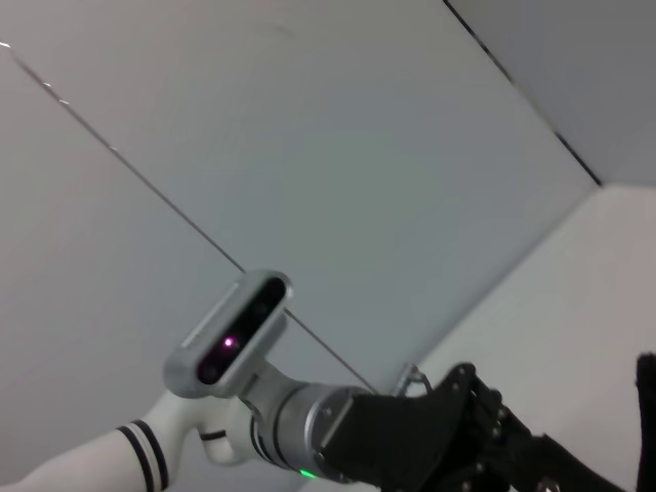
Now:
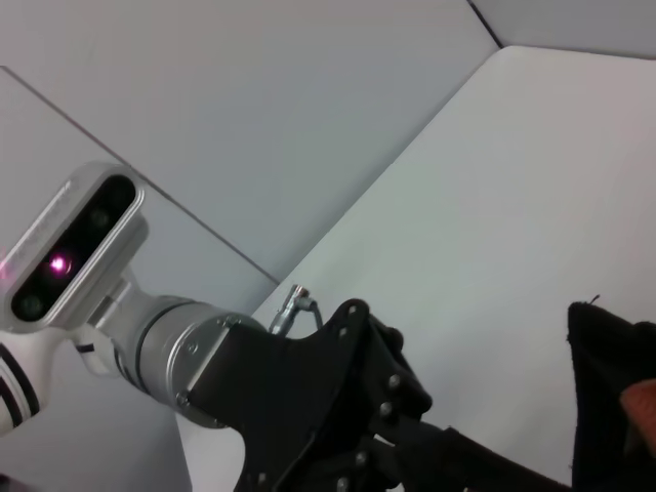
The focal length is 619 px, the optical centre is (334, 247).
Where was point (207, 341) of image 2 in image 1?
[336, 408]
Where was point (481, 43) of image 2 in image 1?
[580, 182]
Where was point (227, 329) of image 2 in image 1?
[351, 399]
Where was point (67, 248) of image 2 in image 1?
[235, 330]
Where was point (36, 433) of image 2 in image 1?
out of view
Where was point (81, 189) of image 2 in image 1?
[248, 286]
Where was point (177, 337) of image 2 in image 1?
[312, 404]
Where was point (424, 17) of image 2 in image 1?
[526, 163]
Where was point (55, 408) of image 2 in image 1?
out of view
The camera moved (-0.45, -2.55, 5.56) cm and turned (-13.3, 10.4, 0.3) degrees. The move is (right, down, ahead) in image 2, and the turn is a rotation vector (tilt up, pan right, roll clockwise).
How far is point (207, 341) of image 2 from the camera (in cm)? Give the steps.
In image 1: (336, 408)
Lens distortion: small
Without the rotation = (336, 408) rotated by (13.3, -10.4, -0.3) degrees = (224, 262)
Parallax in y = 262 - 341 = -79 px
Pixels from centre = 262 - 247 = 15 px
Depth = (focal length · move down - pixels from centre · move ahead) / parallax = (619 · (-2.55) - 15 · 5.56) / (-79) = (-1578.45 - 83.4) / (-79) = -1661.85 / (-79) = 21.0 cm
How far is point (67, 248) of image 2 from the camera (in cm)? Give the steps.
In image 1: (235, 330)
Lens distortion: small
Without the rotation = (235, 330) rotated by (13.3, -10.4, -0.3) degrees = (115, 187)
Parallax in y = 187 - 248 = -61 px
Pixels from centre = 187 - 247 = -60 px
Depth = (focal length · move down - pixels from centre · move ahead) / parallax = (619 · (-2.55) - (-60) · 5.56) / (-61) = (-1578.45 - (-333.6)) / (-61) = -1244.85 / (-61) = 20.4 cm
